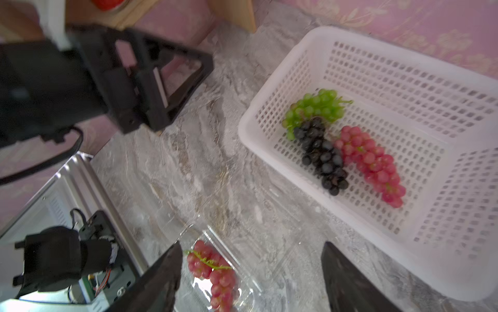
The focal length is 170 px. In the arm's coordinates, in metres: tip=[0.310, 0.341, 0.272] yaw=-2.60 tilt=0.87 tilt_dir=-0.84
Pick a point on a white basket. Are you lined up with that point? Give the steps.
White basket: at (424, 106)
Where the gripper would land if lowered vertically: (278, 236)
Error right in the picture ≈ 0.263 m
Error up in the picture ≈ 0.197 m
Picture right, in the arm's axes = (cos(yaw), sin(yaw)) = (cos(-2.60), sin(-2.60)) = (-0.857, -0.516)
Picture up, in the arm's axes = (-sin(yaw), cos(yaw)) = (0.516, -0.857)
Move = error right · picture right + error up · picture up = 0.263 · (-0.857, -0.516) + 0.197 · (0.516, -0.857) = (-0.124, -0.305) m
Goal = tip + move = (0.310, 0.341) + (-0.124, -0.305) = (0.186, 0.036) m
Length of the move = √((-0.124)² + (-0.305)²) = 0.329 m
Lined up (within 0.02 m)? 0.329 ≥ 0.02, so no
